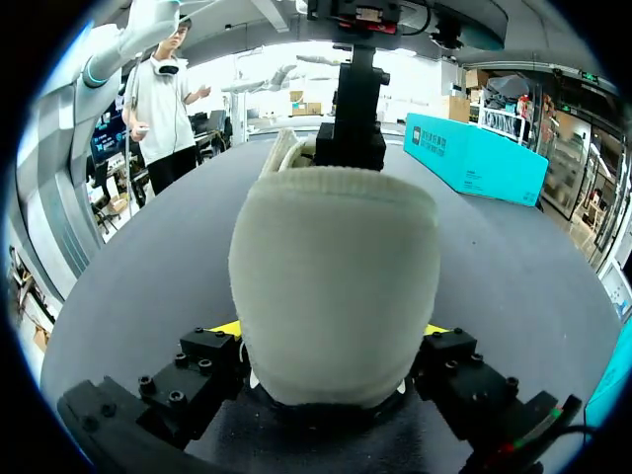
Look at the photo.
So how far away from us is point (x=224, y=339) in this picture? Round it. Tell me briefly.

The scene depth at point (x=224, y=339) is 3 in.

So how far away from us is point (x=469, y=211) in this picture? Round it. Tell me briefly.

The scene depth at point (x=469, y=211) is 11 in.

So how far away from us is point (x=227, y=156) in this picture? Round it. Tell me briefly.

The scene depth at point (x=227, y=156) is 23 in.

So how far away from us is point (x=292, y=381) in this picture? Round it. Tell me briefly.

The scene depth at point (x=292, y=381) is 2 in.

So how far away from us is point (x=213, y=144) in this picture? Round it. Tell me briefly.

The scene depth at point (x=213, y=144) is 75 in.

